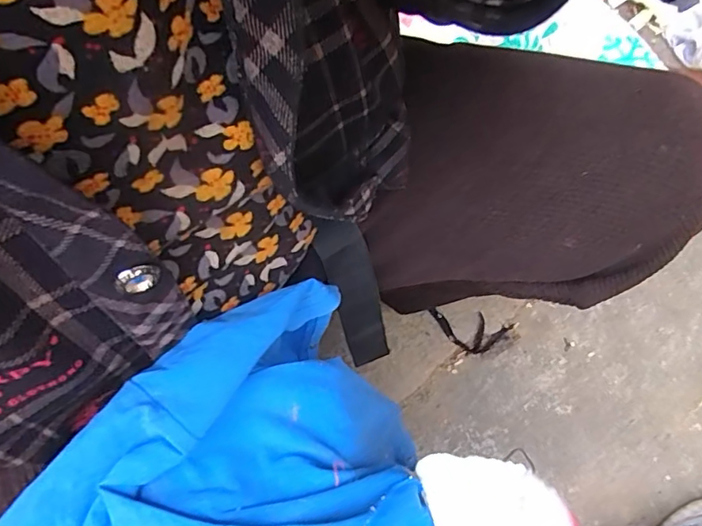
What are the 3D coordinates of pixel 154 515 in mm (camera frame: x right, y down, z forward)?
(-74, 99, 218)

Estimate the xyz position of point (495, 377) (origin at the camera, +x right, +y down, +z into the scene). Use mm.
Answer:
(165, 129, 560)

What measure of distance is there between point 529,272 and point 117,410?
224 millimetres

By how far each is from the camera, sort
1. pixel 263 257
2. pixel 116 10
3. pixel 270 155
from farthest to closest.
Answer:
1. pixel 263 257
2. pixel 270 155
3. pixel 116 10

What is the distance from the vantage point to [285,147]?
0.19 metres

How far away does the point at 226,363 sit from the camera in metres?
0.24

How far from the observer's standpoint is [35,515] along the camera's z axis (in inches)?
8.89

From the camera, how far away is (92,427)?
0.23m

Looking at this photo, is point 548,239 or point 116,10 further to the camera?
point 548,239

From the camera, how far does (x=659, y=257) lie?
27.8cm

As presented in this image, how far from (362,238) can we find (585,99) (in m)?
0.16

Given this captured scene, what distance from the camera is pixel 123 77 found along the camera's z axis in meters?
0.17

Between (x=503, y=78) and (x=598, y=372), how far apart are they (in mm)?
387

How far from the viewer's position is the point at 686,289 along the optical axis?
0.57 m

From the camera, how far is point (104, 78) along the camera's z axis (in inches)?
6.33

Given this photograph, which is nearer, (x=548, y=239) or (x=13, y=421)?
(x=13, y=421)

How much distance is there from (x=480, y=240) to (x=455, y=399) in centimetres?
30.3

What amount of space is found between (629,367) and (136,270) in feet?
1.74

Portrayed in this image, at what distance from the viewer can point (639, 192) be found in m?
0.26

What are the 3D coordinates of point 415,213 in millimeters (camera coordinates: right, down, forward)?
(42, -31, 316)

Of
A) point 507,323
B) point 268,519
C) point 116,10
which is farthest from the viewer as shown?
point 507,323

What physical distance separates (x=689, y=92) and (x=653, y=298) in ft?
1.26

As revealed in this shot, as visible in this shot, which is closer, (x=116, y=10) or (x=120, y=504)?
(x=116, y=10)
